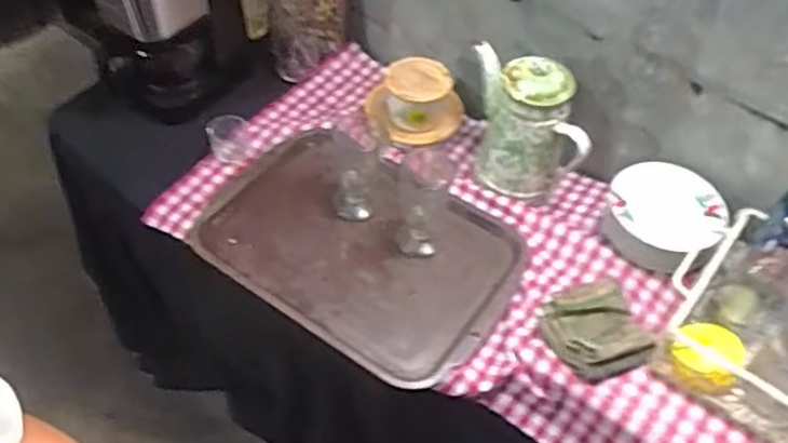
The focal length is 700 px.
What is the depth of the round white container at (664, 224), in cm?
97.0
